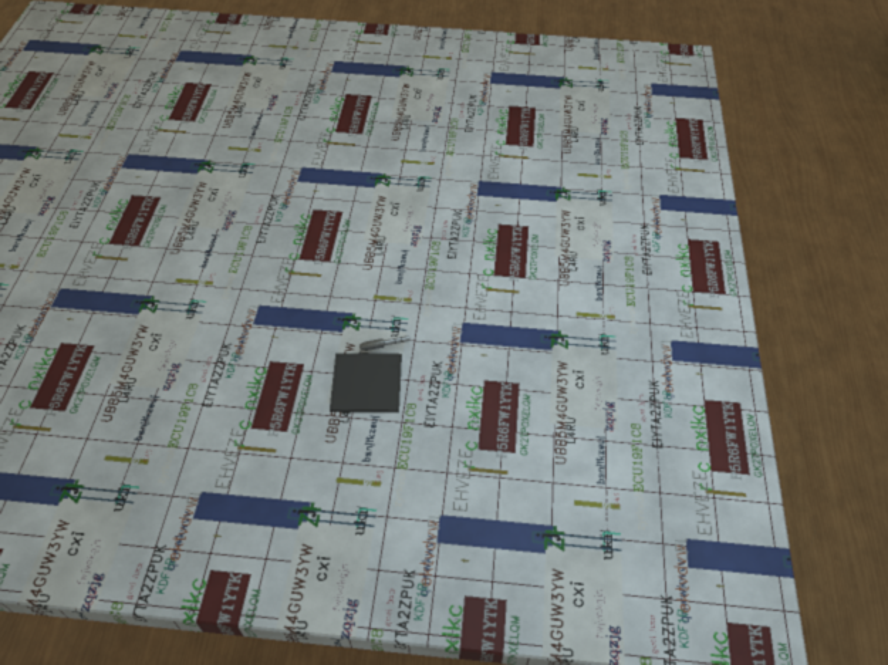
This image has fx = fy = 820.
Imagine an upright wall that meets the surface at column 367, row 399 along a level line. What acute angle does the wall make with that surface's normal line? 0 degrees.
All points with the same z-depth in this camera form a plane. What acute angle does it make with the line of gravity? 53 degrees.
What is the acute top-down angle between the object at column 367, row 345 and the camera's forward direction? 77 degrees.
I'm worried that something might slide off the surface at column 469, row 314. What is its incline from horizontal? 0 degrees.
